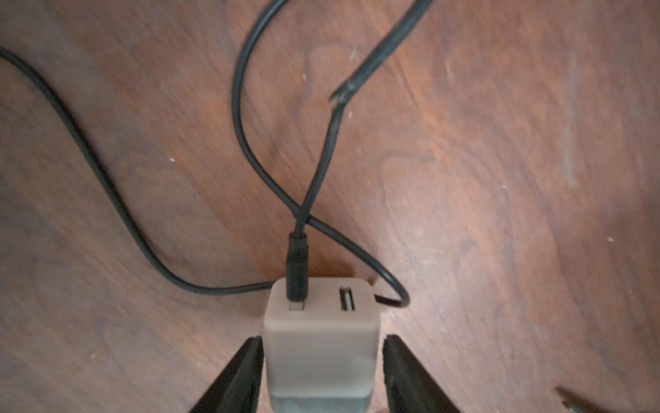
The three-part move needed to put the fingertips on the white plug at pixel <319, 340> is 2 mm to the left, 14 mm up and 9 mm back.
